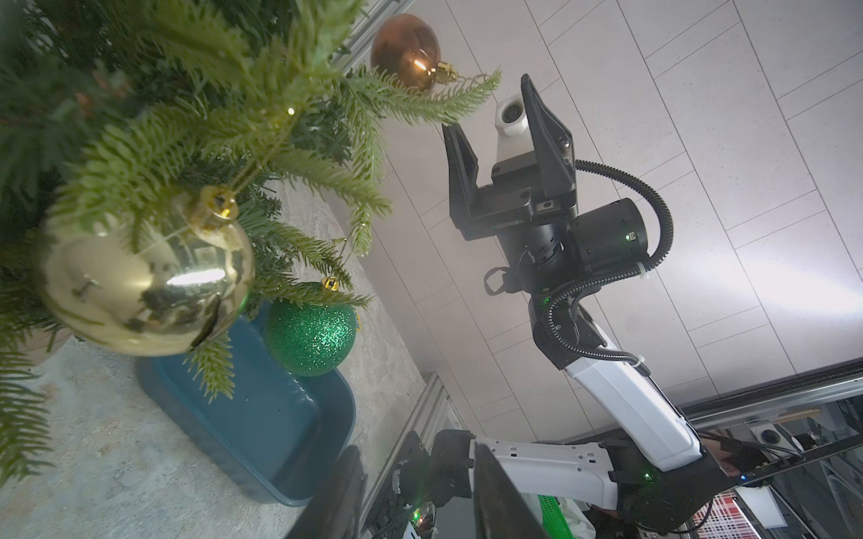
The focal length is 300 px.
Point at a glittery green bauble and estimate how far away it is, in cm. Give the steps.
Pixel: (310, 333)
Endpoints: (263, 336), (353, 342)
Apparent span = √((353 − 263)² + (342 − 336)²) = 90 px
Physical span ≈ 5.3 cm
Depth = focal length × physical span / apparent span = 300 × 5.3 / 90 = 17.7 cm
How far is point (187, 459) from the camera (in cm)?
30.4
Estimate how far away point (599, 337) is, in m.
0.349
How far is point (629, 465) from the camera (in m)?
0.390
